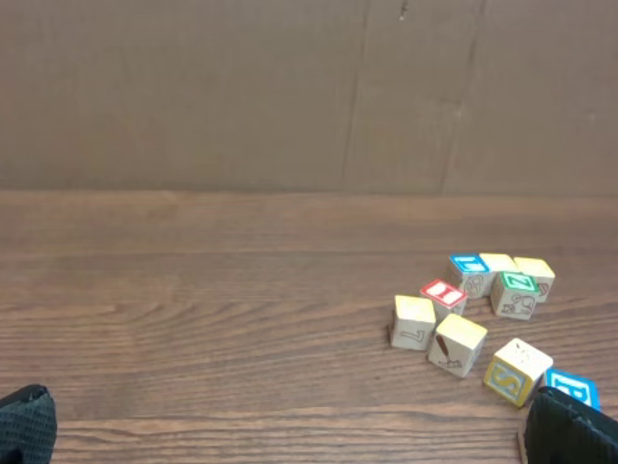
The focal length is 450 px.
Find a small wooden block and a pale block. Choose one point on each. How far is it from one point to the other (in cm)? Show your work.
Small wooden block: at (457, 342), depth: about 32.6 cm
Pale block: at (411, 331), depth: about 35.1 cm
Difference across the image: about 2.7 cm
Depth difference = 35.1 - 32.6 = 2.5 cm
Straight-line distance = sqrt(difference across the image^2 + depth difference^2) = sqrt(2.7^2 + 2.5^2) = 3.7 cm
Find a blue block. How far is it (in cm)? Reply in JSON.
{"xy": [583, 386], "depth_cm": 29.4}
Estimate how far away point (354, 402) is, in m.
0.312
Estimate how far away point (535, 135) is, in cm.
61.6
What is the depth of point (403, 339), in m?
0.356
